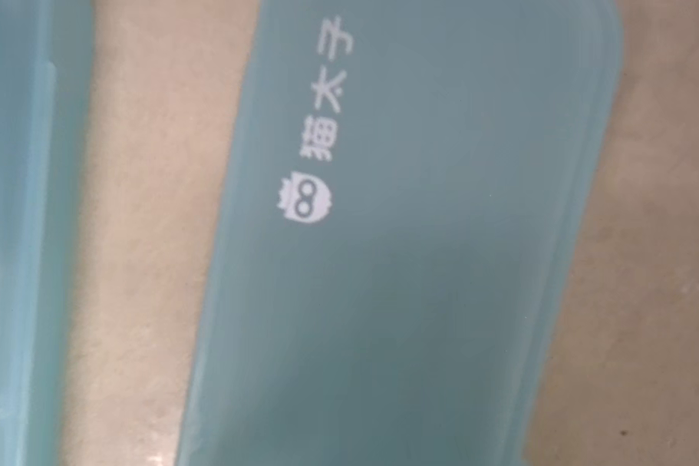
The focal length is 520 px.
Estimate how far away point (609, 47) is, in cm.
11.6
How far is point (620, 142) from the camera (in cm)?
11.7
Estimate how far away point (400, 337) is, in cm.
12.5
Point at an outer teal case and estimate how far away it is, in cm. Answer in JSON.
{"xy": [436, 33], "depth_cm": 12.0}
